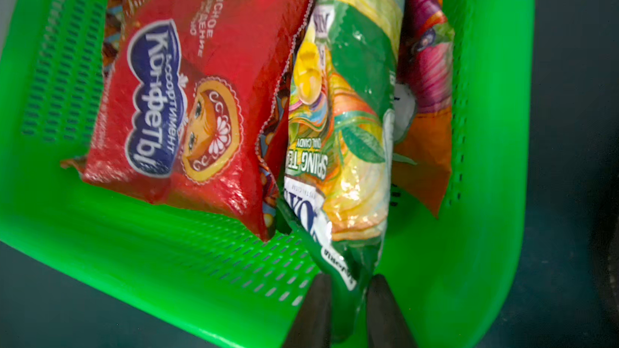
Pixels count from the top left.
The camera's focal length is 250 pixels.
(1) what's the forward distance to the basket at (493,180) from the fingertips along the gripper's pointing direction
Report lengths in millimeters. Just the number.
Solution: 16
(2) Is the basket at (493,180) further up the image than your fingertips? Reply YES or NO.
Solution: YES.
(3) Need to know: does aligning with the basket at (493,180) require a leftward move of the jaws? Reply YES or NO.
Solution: NO.
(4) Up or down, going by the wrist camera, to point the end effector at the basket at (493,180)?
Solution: up
